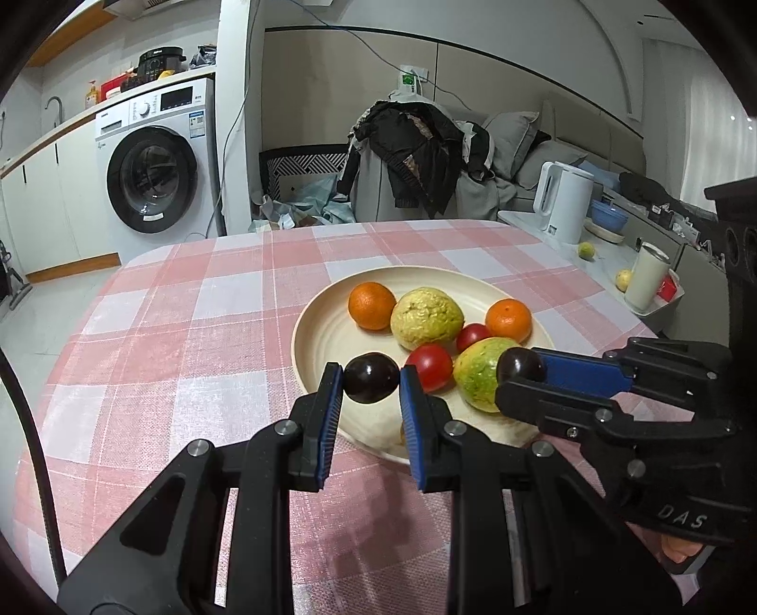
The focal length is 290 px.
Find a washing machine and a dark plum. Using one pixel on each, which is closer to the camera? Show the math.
Washing machine: pixel (156, 166), depth ≈ 105.4 cm
Dark plum: pixel (372, 377), depth ≈ 11.8 cm
Depths: 11.8 < 105.4
Answer: dark plum
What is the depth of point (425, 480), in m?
0.065
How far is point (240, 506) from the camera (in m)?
0.048
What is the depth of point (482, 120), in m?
1.620
